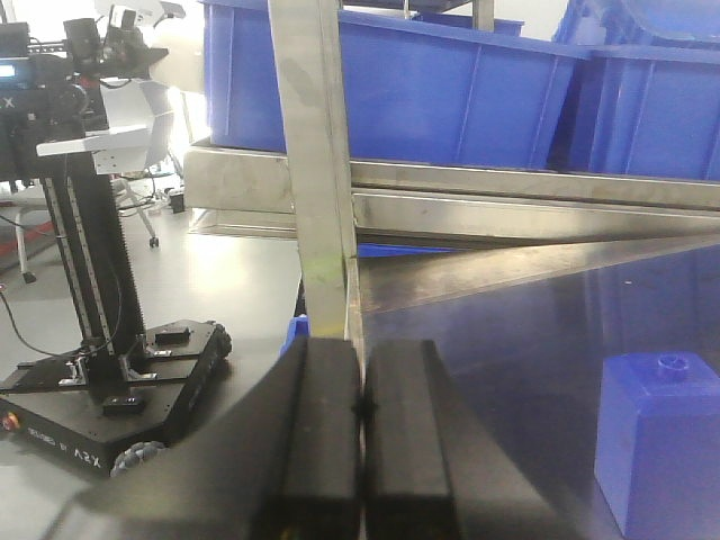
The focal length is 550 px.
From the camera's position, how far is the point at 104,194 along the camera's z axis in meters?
1.344

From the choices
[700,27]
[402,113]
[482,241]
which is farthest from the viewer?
[700,27]

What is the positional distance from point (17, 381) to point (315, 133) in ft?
4.581

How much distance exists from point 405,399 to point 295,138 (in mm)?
495

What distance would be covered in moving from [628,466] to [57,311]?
2.363 metres

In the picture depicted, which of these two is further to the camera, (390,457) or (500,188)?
(500,188)

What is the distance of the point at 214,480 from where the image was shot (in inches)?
2.60

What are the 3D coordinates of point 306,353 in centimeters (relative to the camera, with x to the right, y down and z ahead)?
(-0.7, 2.1, 10.6)

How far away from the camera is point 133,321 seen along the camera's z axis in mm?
1534

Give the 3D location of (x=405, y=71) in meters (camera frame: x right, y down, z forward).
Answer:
(0.071, -0.204, 0.657)

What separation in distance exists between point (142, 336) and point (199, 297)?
67.6 cm

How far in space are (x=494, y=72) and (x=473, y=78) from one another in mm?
27

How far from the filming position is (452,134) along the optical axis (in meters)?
0.688

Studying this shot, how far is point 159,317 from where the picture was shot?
6.937 ft

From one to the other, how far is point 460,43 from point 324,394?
0.632 meters

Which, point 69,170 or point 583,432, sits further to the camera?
point 69,170

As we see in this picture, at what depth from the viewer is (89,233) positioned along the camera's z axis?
52.57 inches

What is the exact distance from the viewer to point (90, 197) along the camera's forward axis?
1.312m

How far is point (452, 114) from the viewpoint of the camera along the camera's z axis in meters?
0.680

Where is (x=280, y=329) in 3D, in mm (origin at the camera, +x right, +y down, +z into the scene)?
(-230, 300, 1992)

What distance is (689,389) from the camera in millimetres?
235

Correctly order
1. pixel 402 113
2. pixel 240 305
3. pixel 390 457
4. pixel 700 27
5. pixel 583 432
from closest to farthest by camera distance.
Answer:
pixel 390 457
pixel 583 432
pixel 402 113
pixel 700 27
pixel 240 305

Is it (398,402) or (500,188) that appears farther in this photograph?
(500,188)
